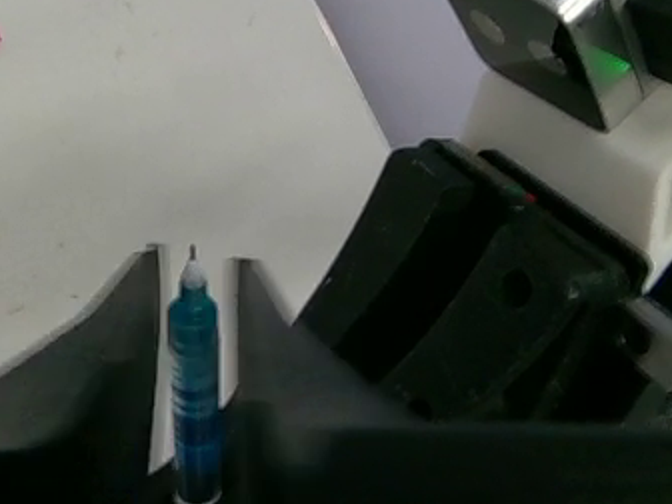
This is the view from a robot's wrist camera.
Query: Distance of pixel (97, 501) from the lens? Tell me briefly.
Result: About 6.9 centimetres.
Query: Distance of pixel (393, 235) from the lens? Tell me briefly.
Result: About 18.0 centimetres.
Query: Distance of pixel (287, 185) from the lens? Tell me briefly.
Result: About 65.6 centimetres.
